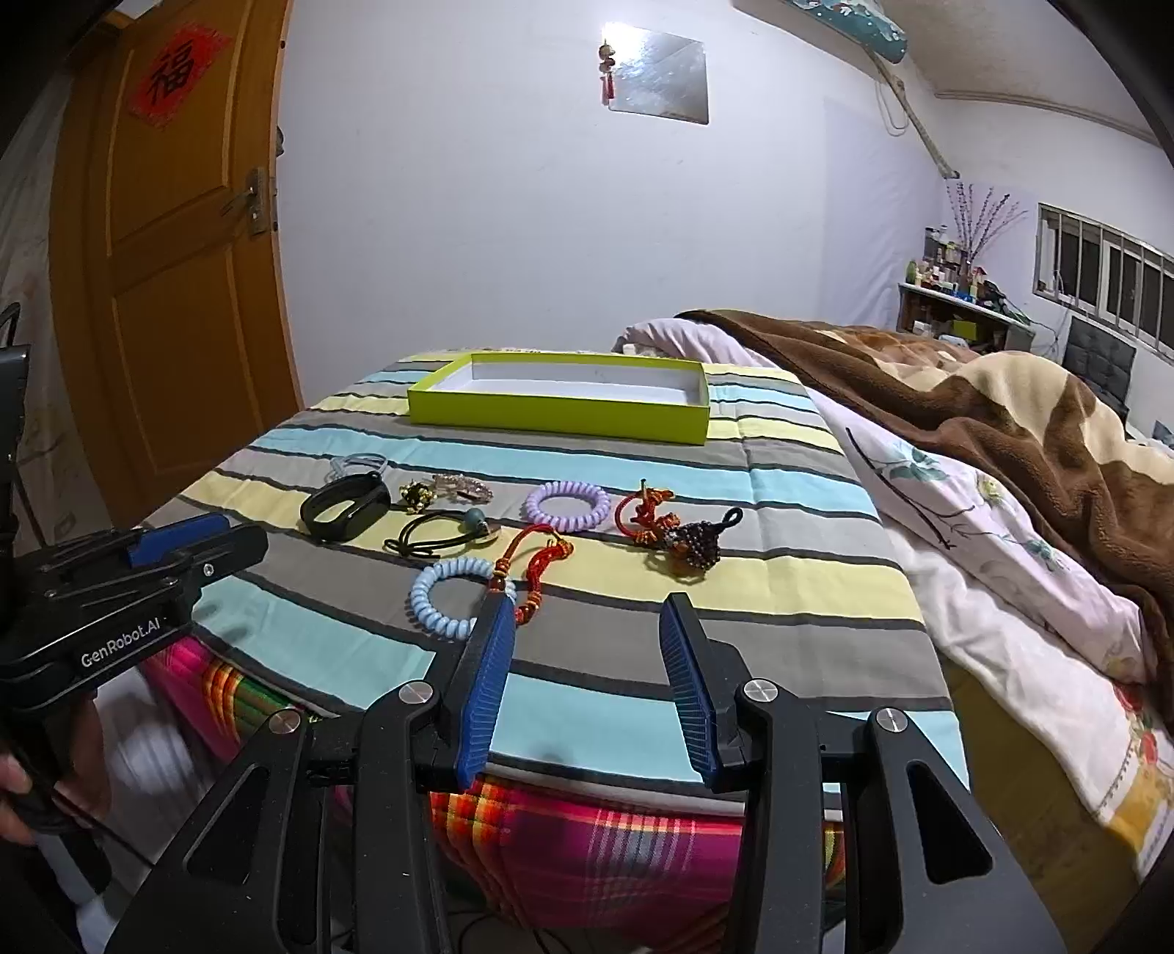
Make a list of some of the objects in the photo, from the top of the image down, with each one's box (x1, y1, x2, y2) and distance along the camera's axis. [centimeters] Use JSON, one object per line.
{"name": "green box tray", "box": [407, 352, 710, 445], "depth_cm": 47.3}
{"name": "black cord bracelet", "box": [300, 472, 391, 542], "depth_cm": 27.7}
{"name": "purple coil bracelet", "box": [523, 481, 611, 534], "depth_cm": 29.1}
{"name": "black cord bracelet", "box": [383, 508, 500, 559], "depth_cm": 26.9}
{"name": "red braided bracelet", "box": [488, 524, 574, 625], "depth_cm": 24.6}
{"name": "light blue coil bracelet", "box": [409, 556, 517, 640], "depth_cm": 19.5}

